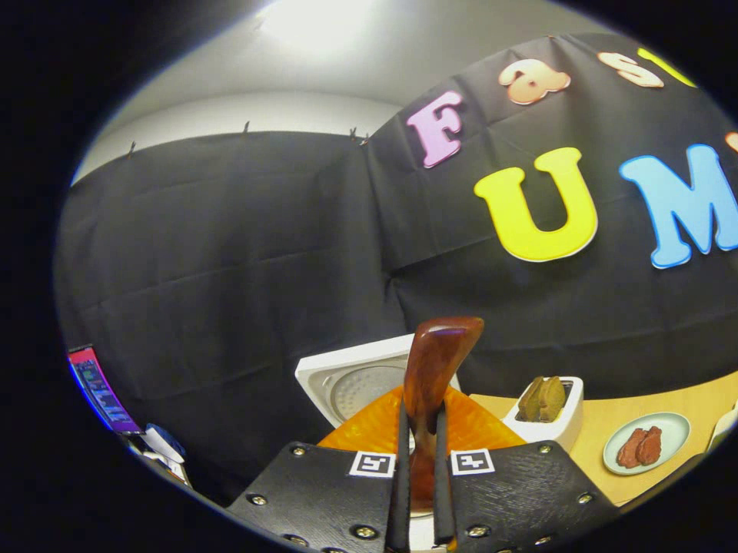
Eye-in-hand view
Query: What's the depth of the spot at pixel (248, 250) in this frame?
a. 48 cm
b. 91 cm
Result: b
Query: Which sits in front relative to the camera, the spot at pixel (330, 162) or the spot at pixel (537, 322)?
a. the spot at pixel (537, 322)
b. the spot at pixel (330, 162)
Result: a
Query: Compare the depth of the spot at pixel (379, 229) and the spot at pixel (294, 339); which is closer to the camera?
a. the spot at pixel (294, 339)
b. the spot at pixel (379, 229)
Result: a
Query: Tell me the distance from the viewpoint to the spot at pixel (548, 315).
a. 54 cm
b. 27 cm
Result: a
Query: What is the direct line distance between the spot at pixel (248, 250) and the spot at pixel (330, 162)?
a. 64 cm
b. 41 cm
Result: a
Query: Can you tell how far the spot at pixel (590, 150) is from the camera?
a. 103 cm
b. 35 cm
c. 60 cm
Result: b
